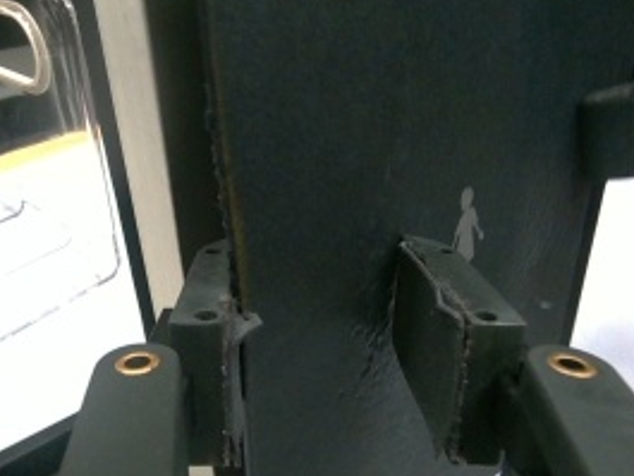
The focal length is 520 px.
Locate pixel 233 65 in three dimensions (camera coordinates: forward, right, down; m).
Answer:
(0.067, -0.011, -0.022)

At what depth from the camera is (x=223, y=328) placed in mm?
69

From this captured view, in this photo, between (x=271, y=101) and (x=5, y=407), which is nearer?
(x=271, y=101)

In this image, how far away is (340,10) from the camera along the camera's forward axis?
7.5 cm

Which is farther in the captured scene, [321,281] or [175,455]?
[321,281]

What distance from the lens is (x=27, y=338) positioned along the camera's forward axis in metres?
0.238

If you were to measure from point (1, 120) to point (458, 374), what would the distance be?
31.7 centimetres

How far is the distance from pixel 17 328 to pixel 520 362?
0.797 feet

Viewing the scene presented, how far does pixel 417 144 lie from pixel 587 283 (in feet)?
0.851

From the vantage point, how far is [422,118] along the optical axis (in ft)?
0.301

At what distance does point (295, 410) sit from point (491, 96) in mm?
70

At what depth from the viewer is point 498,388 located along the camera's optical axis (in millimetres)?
72

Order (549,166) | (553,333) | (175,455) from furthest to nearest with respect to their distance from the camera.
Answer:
(553,333) → (549,166) → (175,455)

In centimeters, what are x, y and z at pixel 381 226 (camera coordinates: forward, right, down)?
(9.2, 1.1, -0.2)

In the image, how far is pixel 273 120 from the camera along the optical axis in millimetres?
73

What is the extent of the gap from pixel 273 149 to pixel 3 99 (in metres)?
0.277

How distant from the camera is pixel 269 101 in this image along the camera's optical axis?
0.235ft

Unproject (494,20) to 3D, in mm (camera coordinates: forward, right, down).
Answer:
(98, 32, -40)

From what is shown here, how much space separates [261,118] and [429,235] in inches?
1.78

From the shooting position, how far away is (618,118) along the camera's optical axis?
0.138 meters

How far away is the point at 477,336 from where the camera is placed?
7.1 centimetres

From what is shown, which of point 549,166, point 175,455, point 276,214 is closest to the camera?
point 175,455
